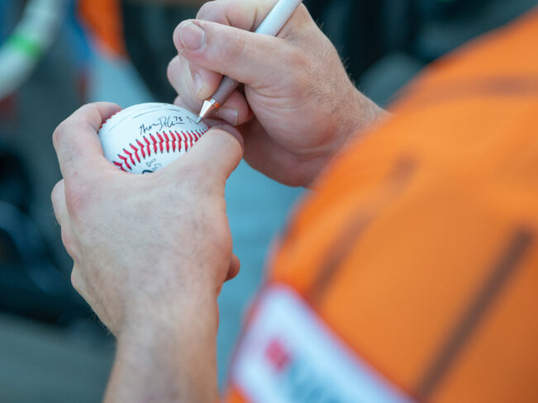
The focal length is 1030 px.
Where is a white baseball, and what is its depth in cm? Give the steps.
Pixel: (149, 135)
Edges: (103, 146), (207, 125)
Span in pixels = sqrt((207 - 103)^2 + (146 - 125)^2) = 106 px
True span ≈ 6.5 cm
Distance from the camera = focal length * true span / span in pixels = 1030 * 6.5 / 106 = 63.2 cm
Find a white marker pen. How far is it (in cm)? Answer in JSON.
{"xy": [291, 0], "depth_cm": 61.9}
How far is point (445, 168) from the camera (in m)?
0.473
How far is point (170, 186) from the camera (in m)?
0.587
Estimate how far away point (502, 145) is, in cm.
46.9
